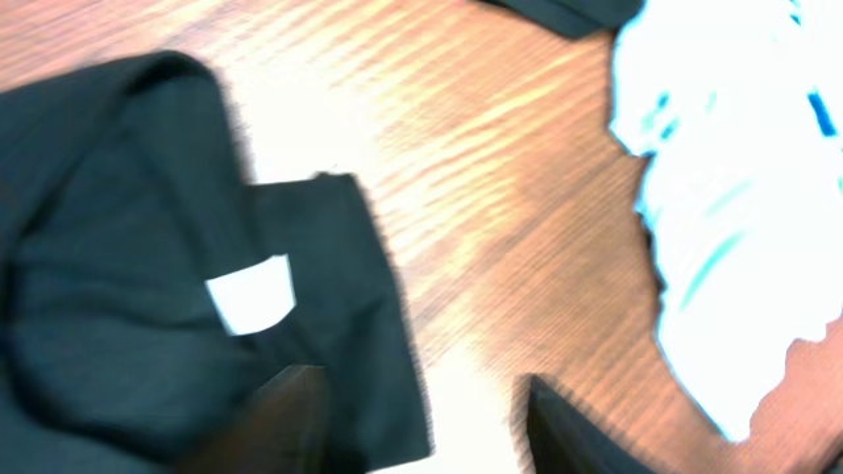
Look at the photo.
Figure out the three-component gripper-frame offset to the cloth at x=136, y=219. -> 103 millimetres to the left, 11 millimetres up and 70 millimetres forward, gripper frame.
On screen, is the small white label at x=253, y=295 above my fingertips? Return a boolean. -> True.
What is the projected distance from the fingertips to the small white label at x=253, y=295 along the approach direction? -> Roughly 79 millimetres ahead of the tips.
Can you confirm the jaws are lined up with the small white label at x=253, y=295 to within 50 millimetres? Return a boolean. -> False
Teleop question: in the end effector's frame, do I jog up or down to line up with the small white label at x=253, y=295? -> In gripper coordinates, the vertical direction toward the small white label at x=253, y=295 is down.
